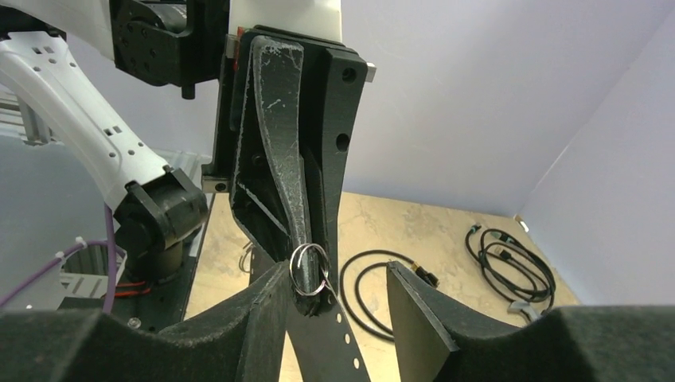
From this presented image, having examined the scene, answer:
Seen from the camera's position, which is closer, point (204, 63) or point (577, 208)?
point (204, 63)

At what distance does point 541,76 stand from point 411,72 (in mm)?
272

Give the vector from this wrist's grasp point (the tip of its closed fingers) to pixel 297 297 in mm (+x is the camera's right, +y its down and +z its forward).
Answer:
(-19, 20, 9)

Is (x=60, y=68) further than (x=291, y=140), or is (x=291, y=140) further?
(x=60, y=68)

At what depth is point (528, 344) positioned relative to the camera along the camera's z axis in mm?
38

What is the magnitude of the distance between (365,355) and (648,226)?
55.9cm

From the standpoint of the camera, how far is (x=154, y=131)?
0.647 m

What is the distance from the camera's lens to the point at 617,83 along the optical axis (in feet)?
2.322

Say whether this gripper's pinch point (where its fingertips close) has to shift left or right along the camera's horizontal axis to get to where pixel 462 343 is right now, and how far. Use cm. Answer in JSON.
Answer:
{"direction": "right", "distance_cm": 1.9}

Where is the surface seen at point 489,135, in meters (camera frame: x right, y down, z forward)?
(0.315, -0.130, 0.749)

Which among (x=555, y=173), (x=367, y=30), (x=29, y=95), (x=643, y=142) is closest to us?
(x=29, y=95)

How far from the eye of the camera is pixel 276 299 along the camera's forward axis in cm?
10.0

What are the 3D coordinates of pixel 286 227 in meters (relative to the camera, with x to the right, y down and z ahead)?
(-0.028, 0.015, 0.165)

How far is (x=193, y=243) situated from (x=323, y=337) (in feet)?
1.378

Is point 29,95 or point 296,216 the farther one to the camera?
point 29,95

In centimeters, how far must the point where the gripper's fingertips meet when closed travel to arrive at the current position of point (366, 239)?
49.8

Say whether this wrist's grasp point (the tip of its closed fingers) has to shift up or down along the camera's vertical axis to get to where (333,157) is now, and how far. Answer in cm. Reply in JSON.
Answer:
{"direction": "up", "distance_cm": 4.5}

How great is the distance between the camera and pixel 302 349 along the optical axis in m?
0.169

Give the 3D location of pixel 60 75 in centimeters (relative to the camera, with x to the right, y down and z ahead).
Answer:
(-29.5, -12.5, 35.5)

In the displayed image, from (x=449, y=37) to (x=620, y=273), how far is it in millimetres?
541

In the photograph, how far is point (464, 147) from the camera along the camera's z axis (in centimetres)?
75.9

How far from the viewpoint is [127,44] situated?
26.0 centimetres

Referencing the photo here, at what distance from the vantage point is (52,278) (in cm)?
40.5

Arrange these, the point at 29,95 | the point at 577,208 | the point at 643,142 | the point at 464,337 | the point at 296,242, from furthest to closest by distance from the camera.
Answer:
the point at 577,208
the point at 643,142
the point at 29,95
the point at 296,242
the point at 464,337

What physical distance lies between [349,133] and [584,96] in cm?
76.8

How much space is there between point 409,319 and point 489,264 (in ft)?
2.085

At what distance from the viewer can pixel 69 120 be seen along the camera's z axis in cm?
35.2
